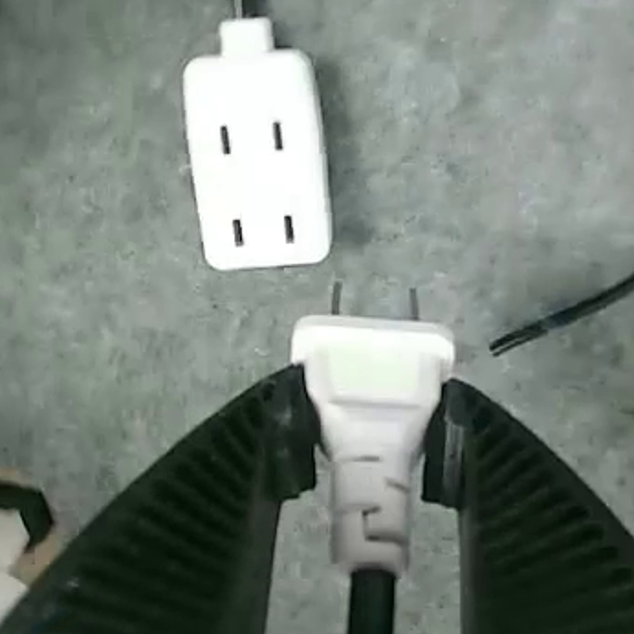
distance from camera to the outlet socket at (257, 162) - 18.8 cm
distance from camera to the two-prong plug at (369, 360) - 12.6 cm
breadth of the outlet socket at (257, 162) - 3.0 cm
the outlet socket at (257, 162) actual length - 5.7 cm
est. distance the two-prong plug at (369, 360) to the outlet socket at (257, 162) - 7.8 cm
